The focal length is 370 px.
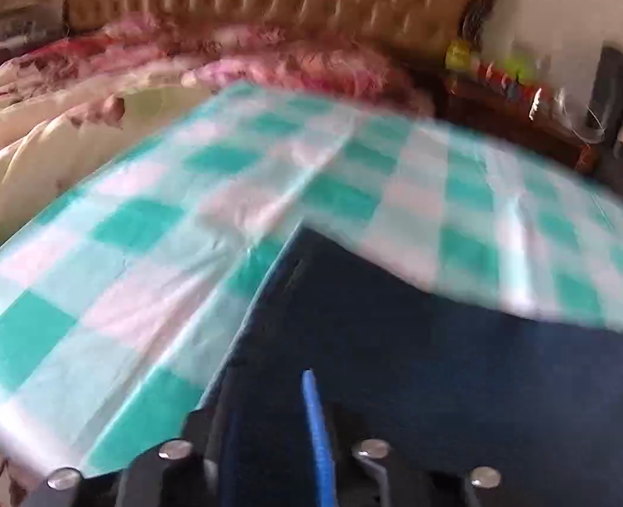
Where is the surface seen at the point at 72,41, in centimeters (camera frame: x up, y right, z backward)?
(68.1, -70.0, -81.5)

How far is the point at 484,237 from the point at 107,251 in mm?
294

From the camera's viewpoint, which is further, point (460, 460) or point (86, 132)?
point (86, 132)

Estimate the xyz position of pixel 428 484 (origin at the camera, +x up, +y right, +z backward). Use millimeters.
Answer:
(-45, 25, -60)

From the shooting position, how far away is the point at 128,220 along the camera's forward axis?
0.783 ft

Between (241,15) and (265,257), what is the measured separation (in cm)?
145.5

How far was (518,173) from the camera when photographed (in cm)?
43.9

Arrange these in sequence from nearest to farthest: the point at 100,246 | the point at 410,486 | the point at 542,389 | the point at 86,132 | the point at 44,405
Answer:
the point at 410,486
the point at 44,405
the point at 542,389
the point at 100,246
the point at 86,132

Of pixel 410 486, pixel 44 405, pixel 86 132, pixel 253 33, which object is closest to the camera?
pixel 410 486

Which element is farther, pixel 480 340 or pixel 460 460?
pixel 480 340

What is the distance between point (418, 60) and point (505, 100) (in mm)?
385

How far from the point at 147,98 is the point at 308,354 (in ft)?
1.491

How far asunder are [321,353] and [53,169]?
35.7 cm

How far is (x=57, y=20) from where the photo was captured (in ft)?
4.459

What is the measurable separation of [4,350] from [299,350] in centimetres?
16.6

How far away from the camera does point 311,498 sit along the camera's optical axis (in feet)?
0.392

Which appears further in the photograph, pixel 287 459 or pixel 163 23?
pixel 163 23

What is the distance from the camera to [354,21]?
1.185 meters

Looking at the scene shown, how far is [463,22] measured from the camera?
107.3cm

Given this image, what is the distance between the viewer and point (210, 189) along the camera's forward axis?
0.277 meters

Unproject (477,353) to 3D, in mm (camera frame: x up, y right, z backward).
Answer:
(-54, 96, -189)

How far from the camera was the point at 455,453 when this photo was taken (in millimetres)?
143

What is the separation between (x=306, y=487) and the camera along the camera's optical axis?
0.402ft
